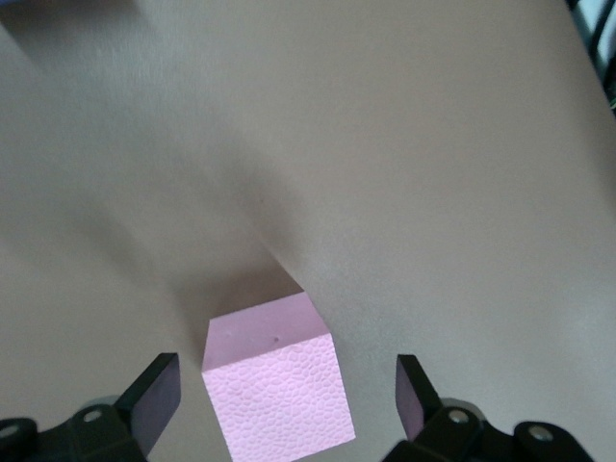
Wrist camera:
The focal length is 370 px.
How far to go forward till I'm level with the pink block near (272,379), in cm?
0.7

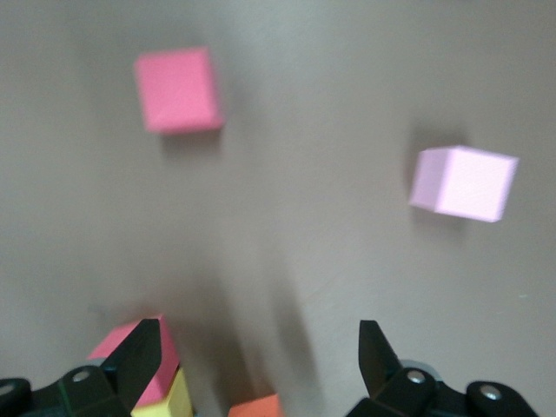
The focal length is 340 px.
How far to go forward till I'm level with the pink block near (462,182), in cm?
15.3

